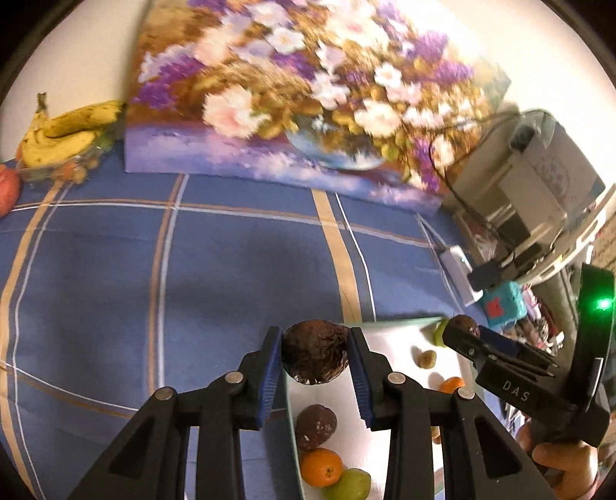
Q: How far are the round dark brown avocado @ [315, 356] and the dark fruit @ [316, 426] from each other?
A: About 0.105 m
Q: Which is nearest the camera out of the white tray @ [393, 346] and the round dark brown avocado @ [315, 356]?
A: The round dark brown avocado
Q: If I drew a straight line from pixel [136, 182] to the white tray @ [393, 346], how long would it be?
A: About 0.401 m
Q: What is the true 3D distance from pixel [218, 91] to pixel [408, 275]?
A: About 0.371 m
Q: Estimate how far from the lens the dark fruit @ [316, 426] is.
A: About 0.167 m
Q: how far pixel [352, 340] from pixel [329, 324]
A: About 0.024 m
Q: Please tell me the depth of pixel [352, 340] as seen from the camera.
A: About 0.103 m
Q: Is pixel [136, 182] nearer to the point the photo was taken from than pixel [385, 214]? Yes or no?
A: Yes
